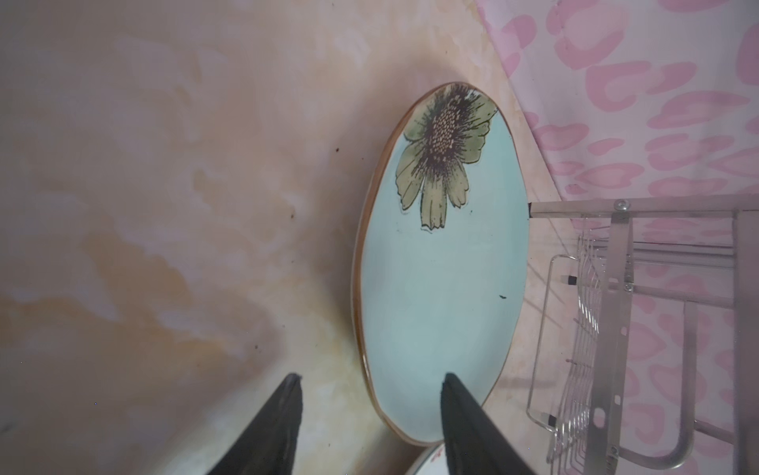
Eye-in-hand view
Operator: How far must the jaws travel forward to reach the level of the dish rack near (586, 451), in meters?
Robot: Approximately 0.048 m
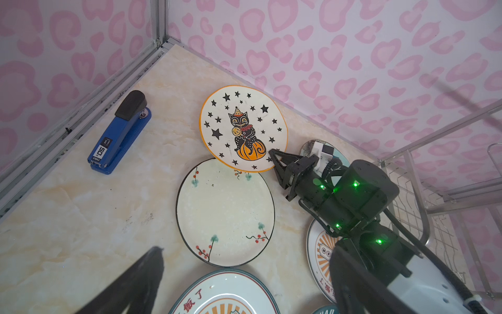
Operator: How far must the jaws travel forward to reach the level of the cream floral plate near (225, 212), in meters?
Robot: Approximately 0.212 m
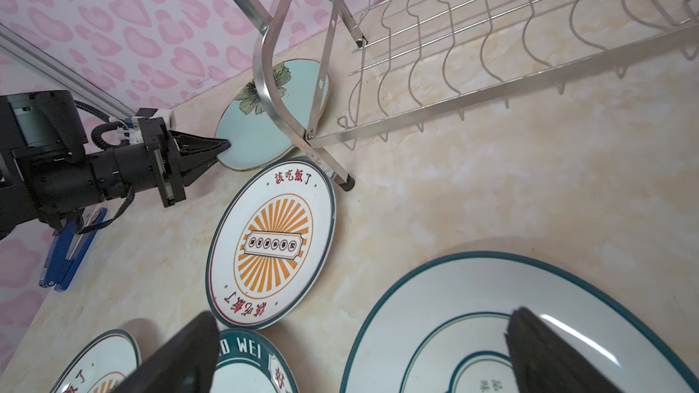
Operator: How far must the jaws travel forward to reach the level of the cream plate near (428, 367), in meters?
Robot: Approximately 0.059 m
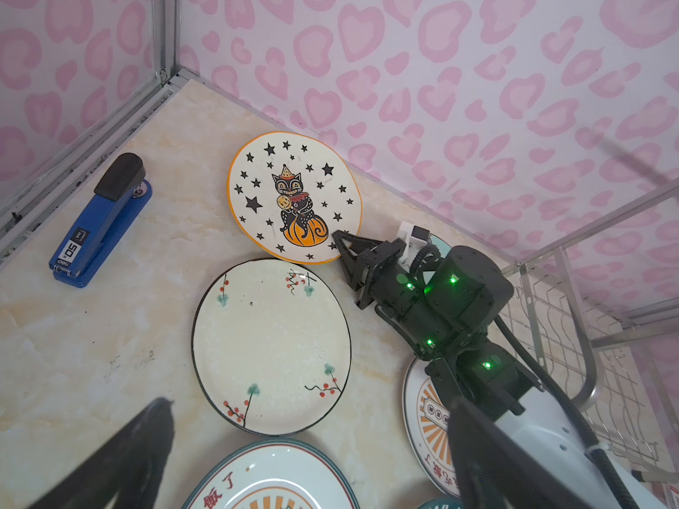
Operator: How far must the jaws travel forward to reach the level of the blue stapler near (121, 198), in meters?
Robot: Approximately 0.264 m
